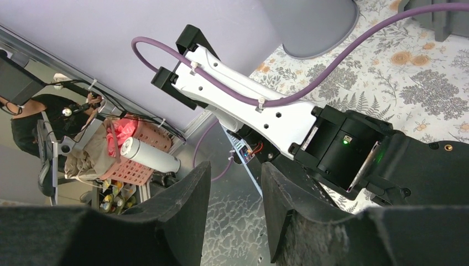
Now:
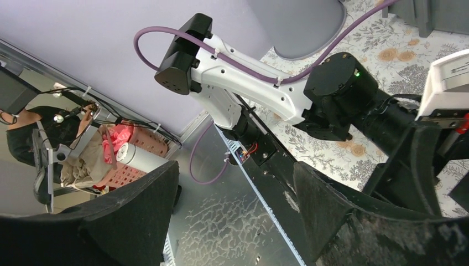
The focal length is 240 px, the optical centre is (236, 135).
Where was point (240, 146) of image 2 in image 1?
[245, 145]
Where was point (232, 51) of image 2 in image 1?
moved
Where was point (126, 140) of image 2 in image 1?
[131, 134]
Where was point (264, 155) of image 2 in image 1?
[269, 156]
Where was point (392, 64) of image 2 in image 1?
[405, 68]
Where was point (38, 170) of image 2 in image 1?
[43, 162]
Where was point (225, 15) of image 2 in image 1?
[235, 10]
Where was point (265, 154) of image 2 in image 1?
[270, 155]
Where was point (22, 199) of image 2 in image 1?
[26, 187]
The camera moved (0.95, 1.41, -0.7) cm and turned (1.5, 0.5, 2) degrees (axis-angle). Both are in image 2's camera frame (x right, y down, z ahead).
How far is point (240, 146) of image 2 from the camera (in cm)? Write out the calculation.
Same point in image 1: (245, 145)
Lens distortion: small
Corrected for the turn = (245, 145) rotated by (-1.5, -0.5, -2) degrees = (243, 151)
Disparity in y = 151 − 146 = 5 px, too small to triangulate
Depth by eye ≈ 74.7 cm
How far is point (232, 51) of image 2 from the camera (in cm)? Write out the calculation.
Same point in image 1: it moved, so can't triangulate
Depth by eye ≈ 34.3 cm
